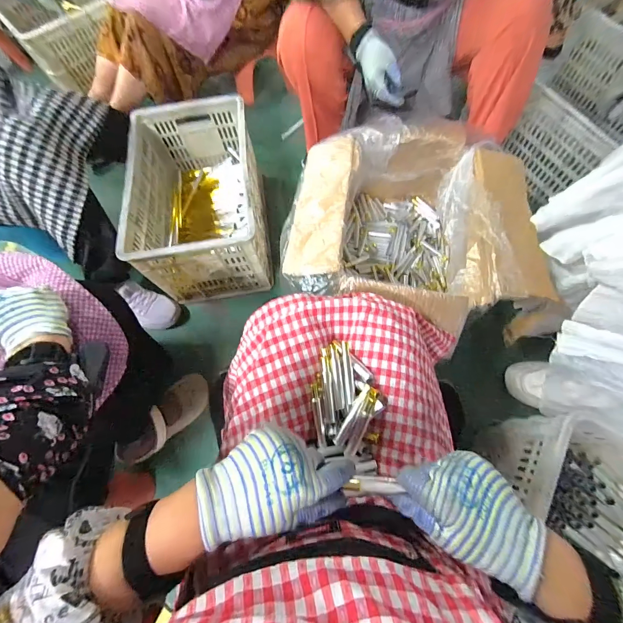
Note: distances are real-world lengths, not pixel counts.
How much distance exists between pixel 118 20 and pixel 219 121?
0.444 m

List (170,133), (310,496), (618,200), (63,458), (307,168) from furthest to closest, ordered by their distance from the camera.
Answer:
1. (170,133)
2. (307,168)
3. (618,200)
4. (63,458)
5. (310,496)

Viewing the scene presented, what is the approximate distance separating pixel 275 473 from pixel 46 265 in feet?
1.555

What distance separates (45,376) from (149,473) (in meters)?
0.509

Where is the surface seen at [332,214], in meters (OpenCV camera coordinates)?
(0.044, -0.199, 0.629)

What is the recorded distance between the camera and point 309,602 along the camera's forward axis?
0.715 ft

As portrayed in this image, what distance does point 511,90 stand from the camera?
0.717 meters

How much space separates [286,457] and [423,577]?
144 mm

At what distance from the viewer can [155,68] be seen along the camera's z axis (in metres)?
0.950

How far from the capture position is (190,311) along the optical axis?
0.901m

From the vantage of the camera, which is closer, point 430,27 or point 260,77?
point 430,27

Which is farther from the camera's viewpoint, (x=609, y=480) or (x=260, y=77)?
(x=260, y=77)

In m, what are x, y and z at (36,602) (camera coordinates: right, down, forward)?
(-0.205, 0.217, 0.228)

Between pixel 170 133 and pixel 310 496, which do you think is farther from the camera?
pixel 170 133

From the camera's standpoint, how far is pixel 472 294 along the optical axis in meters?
0.611

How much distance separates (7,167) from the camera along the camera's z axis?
602 millimetres

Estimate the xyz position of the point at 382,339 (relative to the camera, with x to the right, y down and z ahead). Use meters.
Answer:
(0.106, 0.041, 0.451)

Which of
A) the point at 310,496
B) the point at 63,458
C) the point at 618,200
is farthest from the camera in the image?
the point at 618,200

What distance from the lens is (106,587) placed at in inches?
9.55

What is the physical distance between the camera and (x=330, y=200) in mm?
648

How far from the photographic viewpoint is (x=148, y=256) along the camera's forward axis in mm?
675

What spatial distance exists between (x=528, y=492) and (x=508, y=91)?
846mm

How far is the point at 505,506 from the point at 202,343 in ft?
2.697
